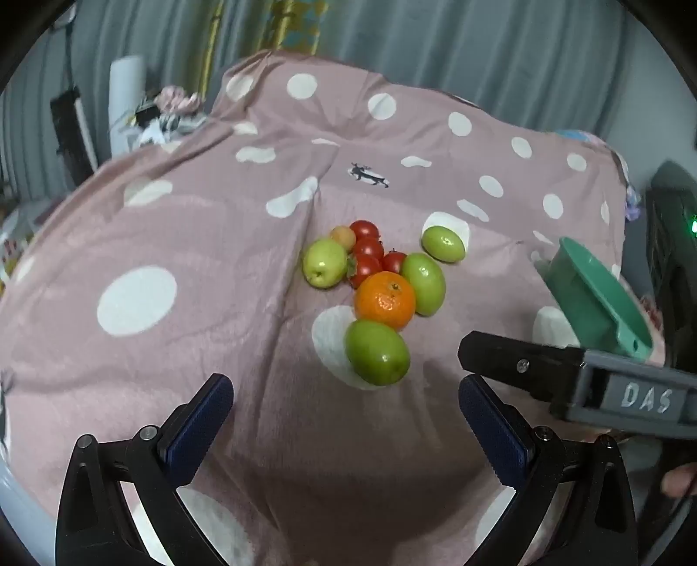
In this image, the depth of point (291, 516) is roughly 9.3 centimeters.
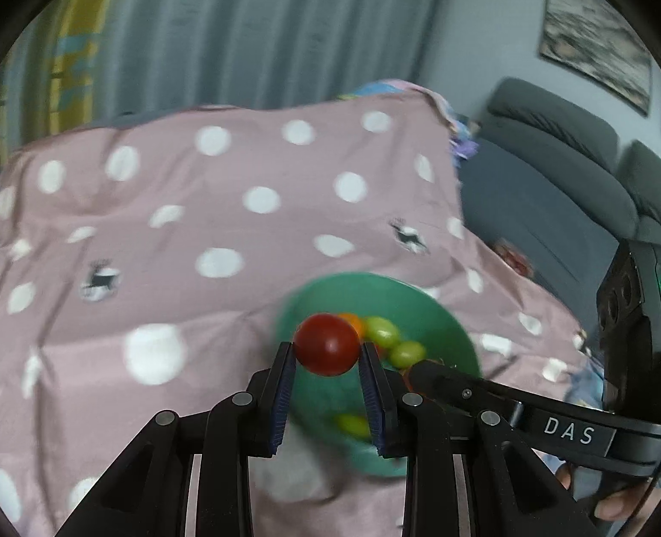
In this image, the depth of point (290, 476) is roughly 15.6 centimeters.
